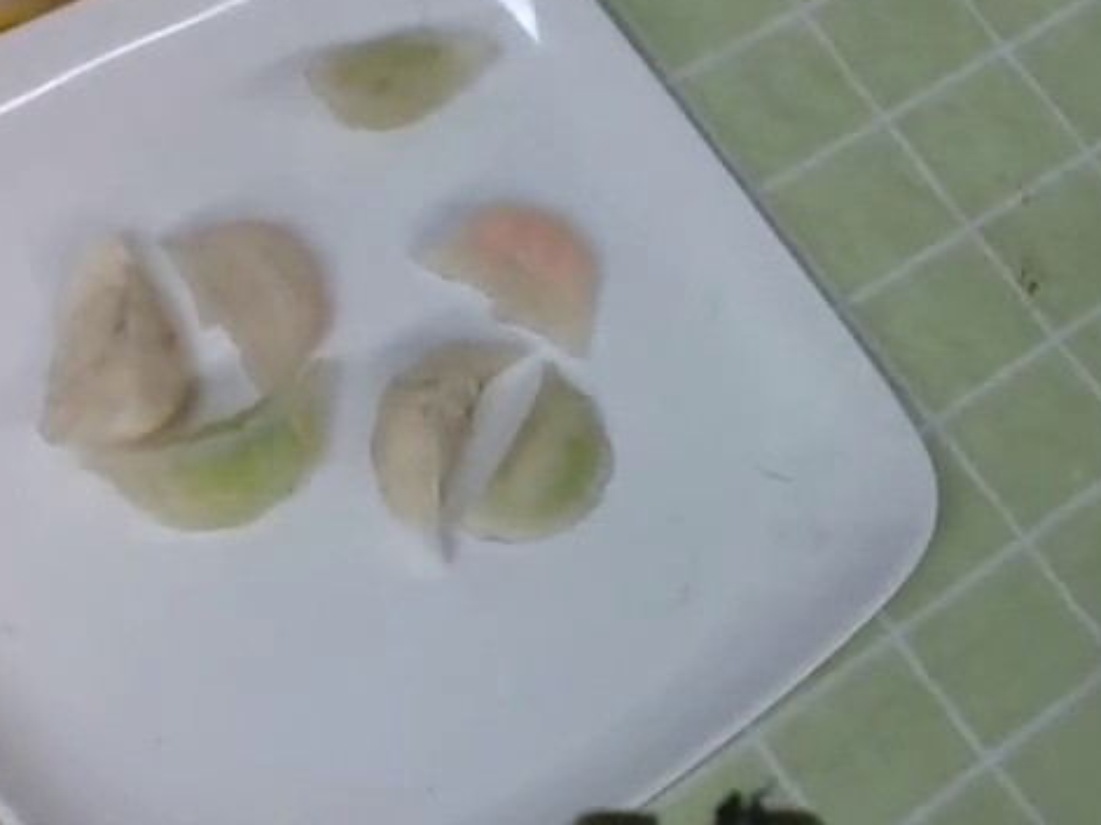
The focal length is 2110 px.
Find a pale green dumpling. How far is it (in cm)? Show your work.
Pixel: (559, 463)
Edge pixels: (513, 540), (591, 401)
Size in pixels = sqrt((591 - 513)**2 + (540 - 401)**2) = 159 px
True size ~ 4.1 cm
Distance from the camera = focal length * true size / size in pixels = 2110 * 4.1 / 159 = 54.4 cm
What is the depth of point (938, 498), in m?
0.551
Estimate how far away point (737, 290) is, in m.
0.550
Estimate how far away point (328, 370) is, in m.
0.514
